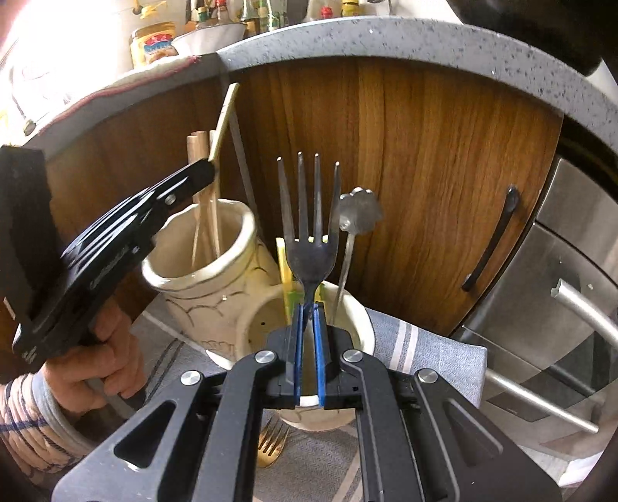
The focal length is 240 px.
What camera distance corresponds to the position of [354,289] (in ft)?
1.488

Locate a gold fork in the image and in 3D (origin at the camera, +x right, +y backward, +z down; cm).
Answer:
[272,440], at (-3.1, -16.9, 17.5)

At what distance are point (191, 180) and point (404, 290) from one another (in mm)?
339

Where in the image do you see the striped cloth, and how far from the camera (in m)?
(425,348), 0.220 m

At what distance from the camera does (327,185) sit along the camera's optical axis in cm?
33.8

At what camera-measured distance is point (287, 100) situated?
0.280m

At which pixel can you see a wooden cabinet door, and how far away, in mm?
(425,174), 225 mm

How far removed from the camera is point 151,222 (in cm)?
9.8

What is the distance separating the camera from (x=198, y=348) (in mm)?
241

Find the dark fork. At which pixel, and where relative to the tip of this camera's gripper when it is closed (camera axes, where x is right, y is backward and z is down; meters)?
[310, 260], offset (0.001, -0.005, -0.032)

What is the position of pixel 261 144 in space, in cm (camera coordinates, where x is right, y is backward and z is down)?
(-7.8, -37.5, -18.8)

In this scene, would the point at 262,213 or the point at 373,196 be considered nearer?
the point at 373,196

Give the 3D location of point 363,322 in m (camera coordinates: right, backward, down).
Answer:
(0.032, -0.129, 0.039)

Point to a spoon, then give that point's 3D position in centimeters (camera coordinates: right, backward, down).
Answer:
(359,212), at (2.9, -12.6, -2.2)

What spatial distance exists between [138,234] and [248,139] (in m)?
0.362

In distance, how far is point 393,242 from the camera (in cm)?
31.7

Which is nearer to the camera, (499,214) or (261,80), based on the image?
(499,214)

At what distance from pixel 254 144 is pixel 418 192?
29.1 cm

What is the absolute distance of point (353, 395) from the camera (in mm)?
65

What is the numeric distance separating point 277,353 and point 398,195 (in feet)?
0.803

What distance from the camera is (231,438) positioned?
1.70 inches

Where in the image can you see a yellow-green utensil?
[286,278]

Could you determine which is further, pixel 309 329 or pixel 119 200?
pixel 119 200
